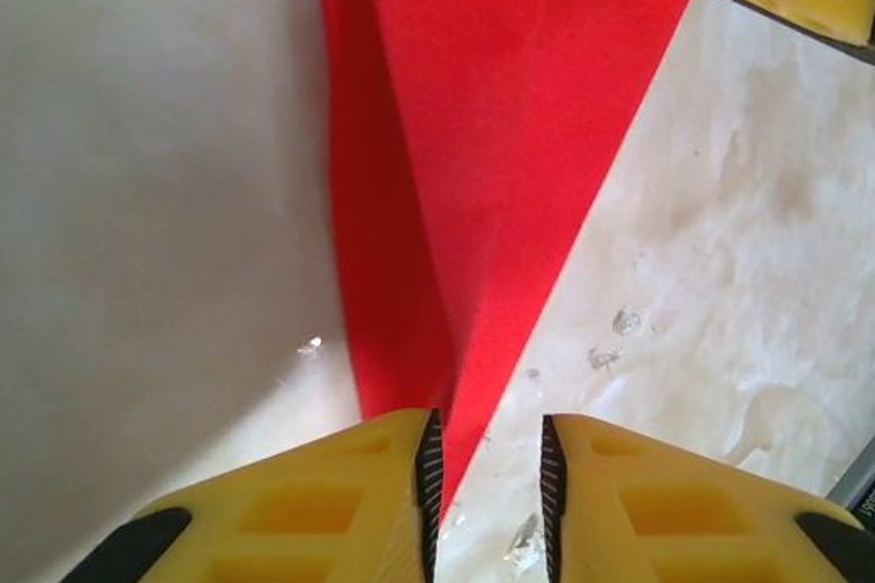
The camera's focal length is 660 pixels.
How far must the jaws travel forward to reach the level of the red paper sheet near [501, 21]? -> ~4.9 centimetres
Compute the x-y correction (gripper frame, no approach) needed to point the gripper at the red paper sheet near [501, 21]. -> 0.1 centimetres right; 5.0 centimetres up
